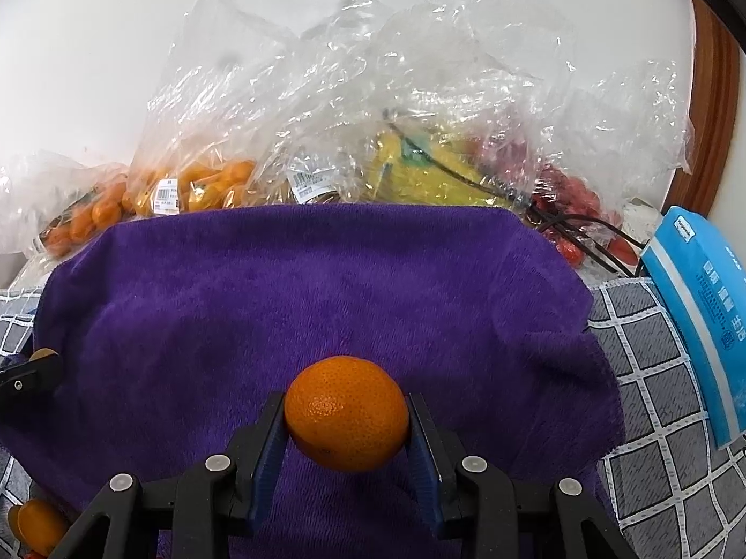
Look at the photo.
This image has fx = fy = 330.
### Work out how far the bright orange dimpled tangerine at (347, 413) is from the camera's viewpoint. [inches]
~3.7 inches.

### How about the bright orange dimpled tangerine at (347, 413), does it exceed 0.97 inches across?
Yes.

